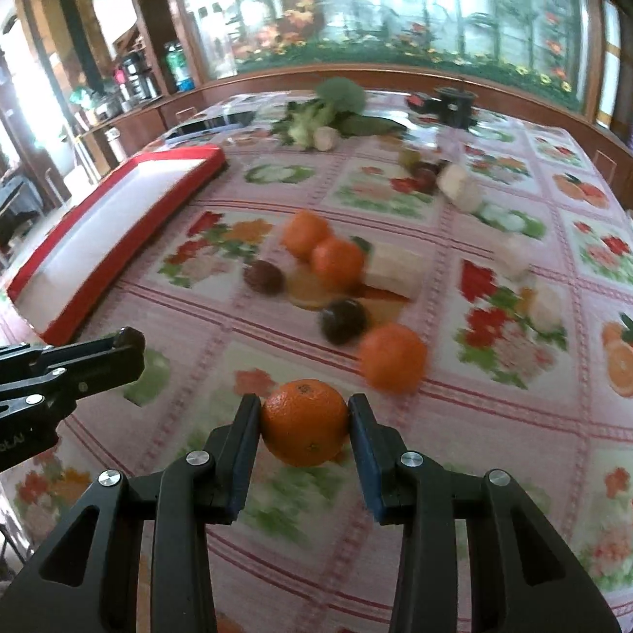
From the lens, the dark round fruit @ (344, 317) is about 16.4 cm away.
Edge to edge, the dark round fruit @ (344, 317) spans 2.7 cm.
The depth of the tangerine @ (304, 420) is 10.4 cm.
